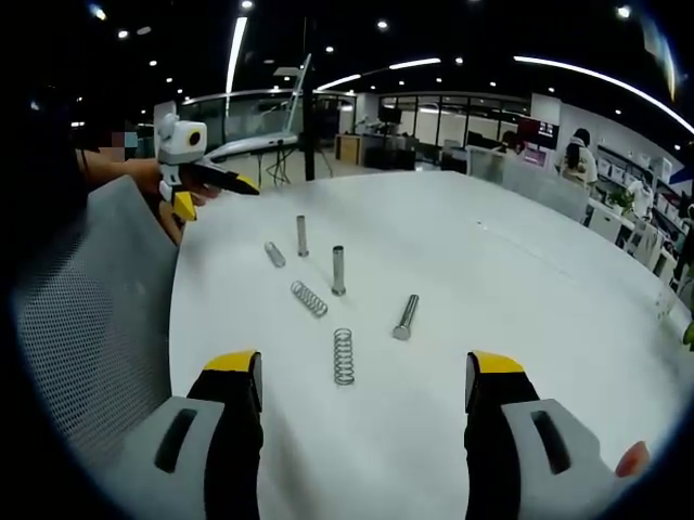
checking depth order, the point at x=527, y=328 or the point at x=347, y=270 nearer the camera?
The point at x=527, y=328.
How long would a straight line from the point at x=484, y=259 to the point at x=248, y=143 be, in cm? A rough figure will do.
61 centimeters.
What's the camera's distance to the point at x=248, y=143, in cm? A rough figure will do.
51 centimeters.
